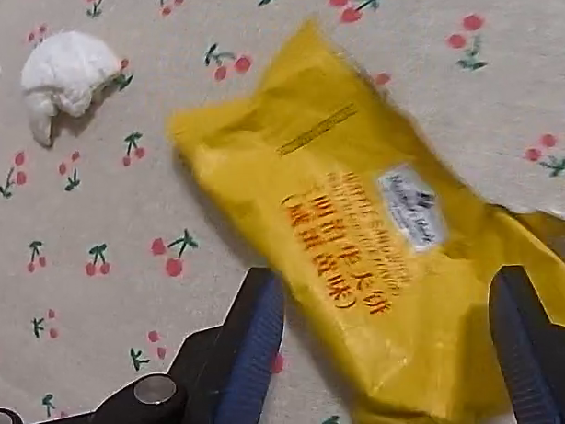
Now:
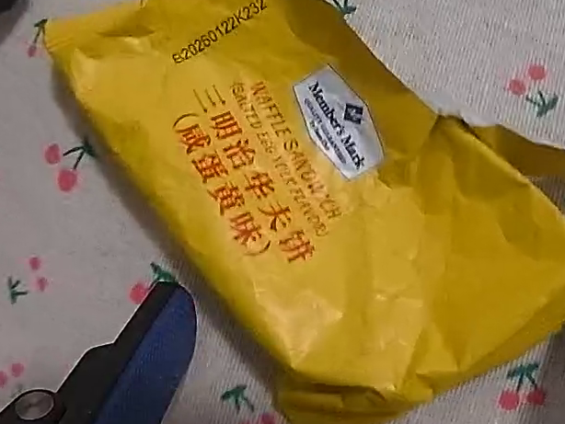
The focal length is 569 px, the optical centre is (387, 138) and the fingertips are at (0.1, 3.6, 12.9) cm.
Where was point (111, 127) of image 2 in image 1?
[231, 205]
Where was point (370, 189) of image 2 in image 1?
[435, 261]
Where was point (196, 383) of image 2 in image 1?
[300, 416]
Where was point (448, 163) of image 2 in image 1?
[497, 241]
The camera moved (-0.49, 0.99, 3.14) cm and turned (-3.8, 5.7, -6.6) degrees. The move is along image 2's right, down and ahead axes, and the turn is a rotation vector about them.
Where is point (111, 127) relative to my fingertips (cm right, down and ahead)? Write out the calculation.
Match in image 1: (231, 205)
Lens distortion: too large to triangulate
Depth by eye ≈ 11.0 cm
Right of the camera ≈ -5.8 cm
Down from the camera ≈ -0.2 cm
Offset = (right, down, depth) − fingertips = (-5.8, -0.2, 11.0) − (0.1, 3.6, 12.9) = (-5.9, -3.8, -1.9) cm
Would the fingertips close on that exact spot? no
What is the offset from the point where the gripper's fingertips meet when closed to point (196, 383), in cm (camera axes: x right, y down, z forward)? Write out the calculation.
Match in image 1: (300, 416)
Lens distortion: too large to triangulate
Depth by eye ≈ 11.3 cm
Right of the camera ≈ -4.2 cm
Down from the camera ≈ 5.4 cm
Offset = (right, down, depth) − fingertips = (-4.2, 5.4, 11.3) − (0.1, 3.6, 12.9) = (-4.3, 1.8, -1.6) cm
Would the fingertips close on that exact spot? maybe
